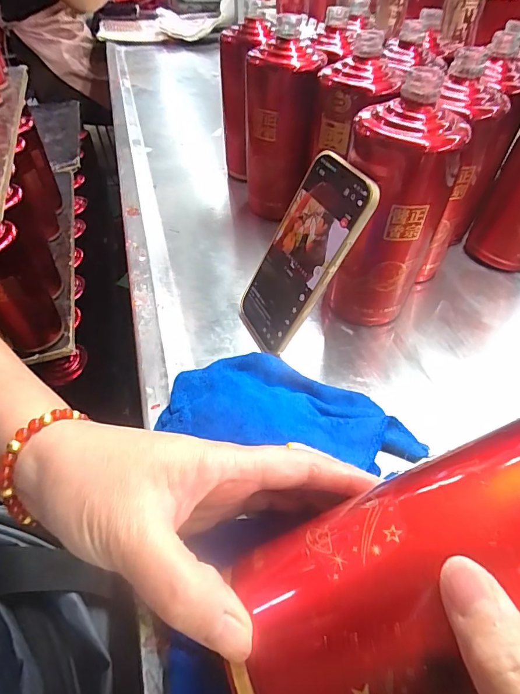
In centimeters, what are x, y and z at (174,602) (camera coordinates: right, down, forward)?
(-2.9, 8.7, 14.1)

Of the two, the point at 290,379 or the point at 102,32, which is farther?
the point at 102,32

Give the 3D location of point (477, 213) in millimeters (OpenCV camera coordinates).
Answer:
(247, -152, 471)

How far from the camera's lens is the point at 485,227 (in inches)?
18.02

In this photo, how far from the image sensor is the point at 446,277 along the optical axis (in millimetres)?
448

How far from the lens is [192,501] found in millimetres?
180

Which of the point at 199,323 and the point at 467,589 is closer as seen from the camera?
the point at 467,589

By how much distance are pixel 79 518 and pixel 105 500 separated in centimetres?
1.2

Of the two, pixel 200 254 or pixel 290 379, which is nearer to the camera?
pixel 290 379

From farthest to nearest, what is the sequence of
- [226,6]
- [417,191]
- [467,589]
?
1. [226,6]
2. [417,191]
3. [467,589]

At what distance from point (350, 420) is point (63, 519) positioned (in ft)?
0.678

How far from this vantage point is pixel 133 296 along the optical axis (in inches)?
16.50

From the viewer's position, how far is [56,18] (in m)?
1.135

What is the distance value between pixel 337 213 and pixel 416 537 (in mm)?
232

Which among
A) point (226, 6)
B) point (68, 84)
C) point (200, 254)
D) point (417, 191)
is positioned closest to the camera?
point (417, 191)

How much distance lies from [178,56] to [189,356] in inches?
42.81

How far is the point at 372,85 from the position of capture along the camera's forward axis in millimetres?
358

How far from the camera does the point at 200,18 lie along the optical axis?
1.232 metres

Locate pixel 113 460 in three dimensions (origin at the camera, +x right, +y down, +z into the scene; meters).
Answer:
(-0.062, 0.048, 0.176)

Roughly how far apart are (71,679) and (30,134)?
771mm

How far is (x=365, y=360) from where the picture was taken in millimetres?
365

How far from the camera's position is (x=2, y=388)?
21.8cm
